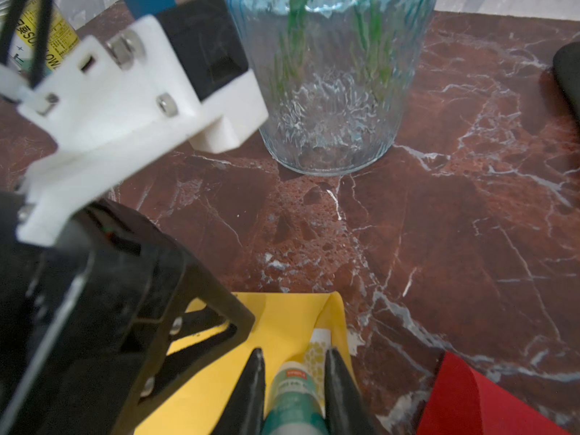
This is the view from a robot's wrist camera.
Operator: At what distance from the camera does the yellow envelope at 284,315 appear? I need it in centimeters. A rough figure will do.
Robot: About 15 cm
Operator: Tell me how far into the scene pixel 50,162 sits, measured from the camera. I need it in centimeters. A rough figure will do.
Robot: About 8 cm
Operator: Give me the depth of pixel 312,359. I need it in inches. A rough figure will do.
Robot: About 5 in
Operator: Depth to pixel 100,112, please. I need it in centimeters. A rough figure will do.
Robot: About 8 cm
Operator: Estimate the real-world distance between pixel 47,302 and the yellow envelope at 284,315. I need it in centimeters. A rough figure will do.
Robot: About 12 cm
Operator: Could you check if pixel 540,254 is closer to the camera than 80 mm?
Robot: No
